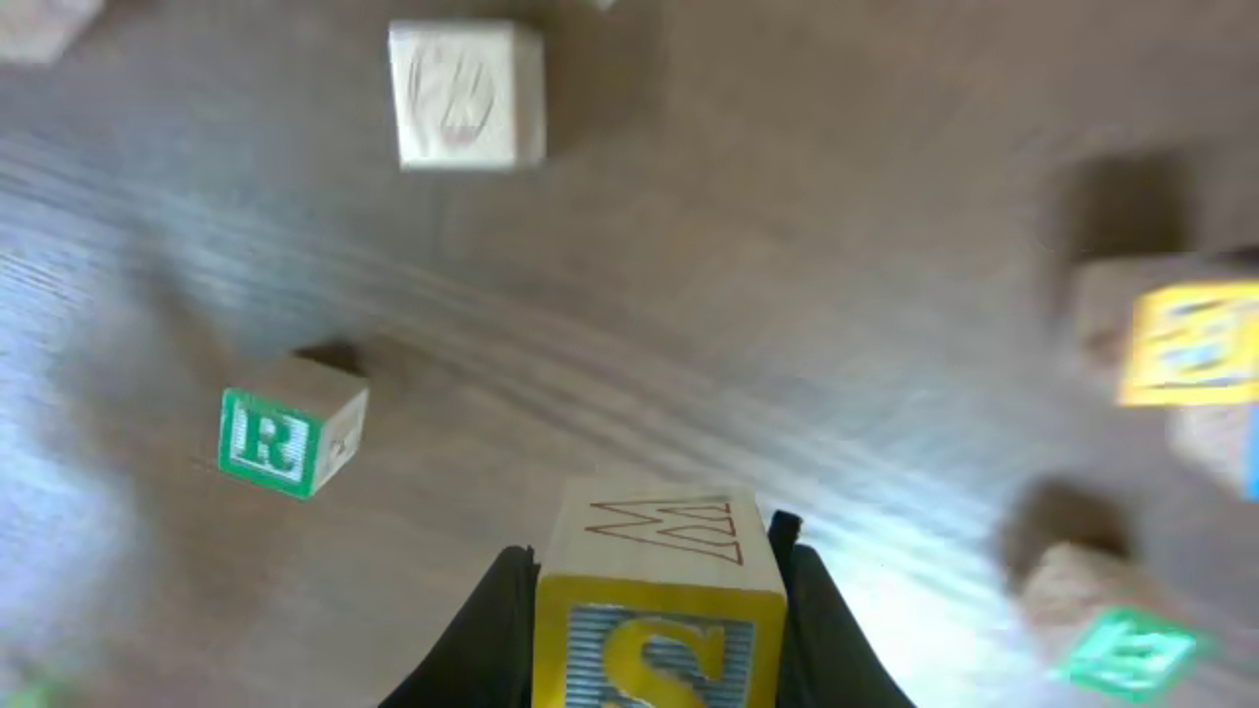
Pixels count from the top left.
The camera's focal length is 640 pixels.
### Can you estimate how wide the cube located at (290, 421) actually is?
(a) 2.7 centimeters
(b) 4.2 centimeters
(b)

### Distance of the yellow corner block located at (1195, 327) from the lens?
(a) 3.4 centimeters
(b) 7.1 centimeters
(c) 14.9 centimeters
(c)

